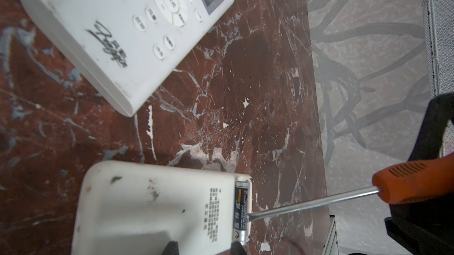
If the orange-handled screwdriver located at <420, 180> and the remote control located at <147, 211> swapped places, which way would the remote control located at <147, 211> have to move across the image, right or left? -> Right
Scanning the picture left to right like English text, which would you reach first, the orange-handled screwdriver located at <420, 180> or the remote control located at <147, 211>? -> The remote control
